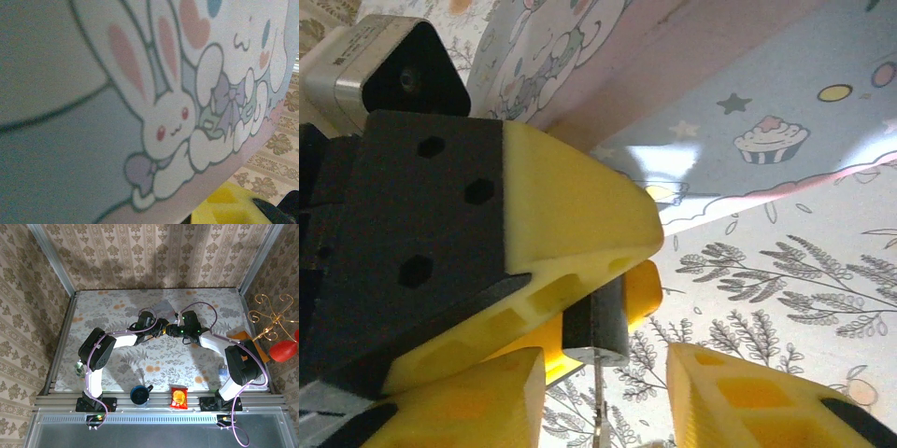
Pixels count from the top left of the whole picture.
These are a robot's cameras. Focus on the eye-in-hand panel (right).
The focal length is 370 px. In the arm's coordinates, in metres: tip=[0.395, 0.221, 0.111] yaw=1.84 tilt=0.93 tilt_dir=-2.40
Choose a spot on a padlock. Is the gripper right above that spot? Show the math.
Padlock: pixel (597, 321)
Spot straight below the gripper: (605, 362)
Gap right in the picture ~ 0.007 m, after correcting for the viewing angle (in raw pixels, the point is left of the landing spot)
Gap up in the picture ~ 0.009 m
Picture right, in the arm's axes = (cos(yaw), sin(yaw)) = (cos(1.84), sin(1.84)) = (-0.266, 0.964)
Picture up, in the arm's axes = (-sin(yaw), cos(yaw)) = (-0.964, -0.266)
Move = gap right * picture right + gap up * picture up = 0.007 * (-0.266, 0.964) + 0.009 * (-0.964, -0.266) = (-0.011, 0.004) m
Target = tip + move = (0.395, 0.221) + (-0.011, 0.004) = (0.384, 0.225) m
Length of the move = sqrt((-0.011)**2 + 0.004**2) = 0.012 m
Lined up (within 0.02 m)? 0.012 < 0.02, so yes
